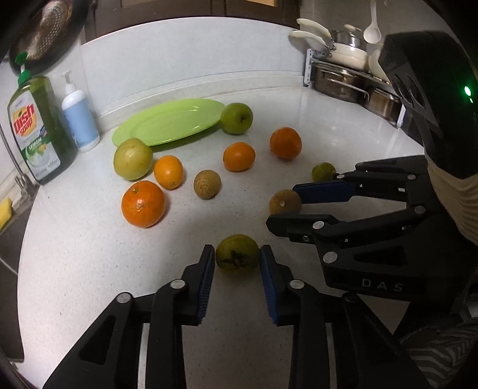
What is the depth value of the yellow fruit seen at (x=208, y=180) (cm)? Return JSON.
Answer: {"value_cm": 16.4}
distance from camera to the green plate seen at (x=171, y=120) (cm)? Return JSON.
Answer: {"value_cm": 31.8}
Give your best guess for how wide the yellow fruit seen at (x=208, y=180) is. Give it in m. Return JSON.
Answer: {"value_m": 0.027}
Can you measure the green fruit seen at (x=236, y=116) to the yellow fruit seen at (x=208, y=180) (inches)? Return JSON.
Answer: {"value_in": 5.1}
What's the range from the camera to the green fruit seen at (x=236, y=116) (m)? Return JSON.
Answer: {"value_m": 0.241}
